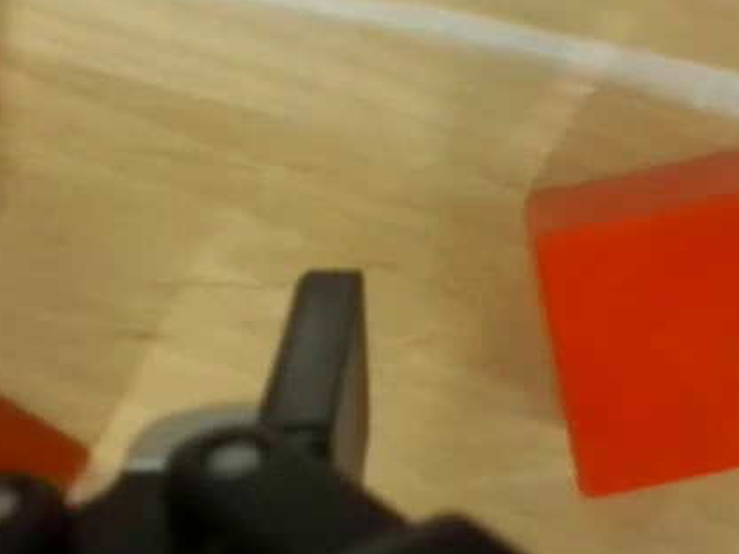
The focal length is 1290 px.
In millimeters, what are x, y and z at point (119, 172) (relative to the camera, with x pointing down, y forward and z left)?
(-16, 199, 37)

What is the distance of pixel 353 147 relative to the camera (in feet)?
0.636

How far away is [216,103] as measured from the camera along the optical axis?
195 mm

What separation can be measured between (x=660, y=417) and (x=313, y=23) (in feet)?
0.253

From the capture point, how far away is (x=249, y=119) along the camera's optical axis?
0.640 feet

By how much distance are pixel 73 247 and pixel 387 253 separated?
0.047 meters

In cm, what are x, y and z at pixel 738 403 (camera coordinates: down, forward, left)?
(1.6, 16.1, -4.7)

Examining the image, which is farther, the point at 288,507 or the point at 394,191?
the point at 394,191

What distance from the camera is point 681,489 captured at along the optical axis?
0.650ft

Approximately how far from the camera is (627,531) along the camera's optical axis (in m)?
0.200

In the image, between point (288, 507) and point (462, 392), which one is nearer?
point (288, 507)

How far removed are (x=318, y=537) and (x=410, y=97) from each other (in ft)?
0.338

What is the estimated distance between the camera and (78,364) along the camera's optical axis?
205mm

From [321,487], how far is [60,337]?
0.103 metres

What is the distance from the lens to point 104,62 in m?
0.196

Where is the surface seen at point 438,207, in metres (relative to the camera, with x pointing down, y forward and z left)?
(-0.010, 0.194, -0.011)

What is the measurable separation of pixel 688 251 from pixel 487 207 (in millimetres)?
41

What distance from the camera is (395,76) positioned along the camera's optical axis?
0.191 m

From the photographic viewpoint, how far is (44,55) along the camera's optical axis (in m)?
0.197

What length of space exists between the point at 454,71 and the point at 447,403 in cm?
5.1
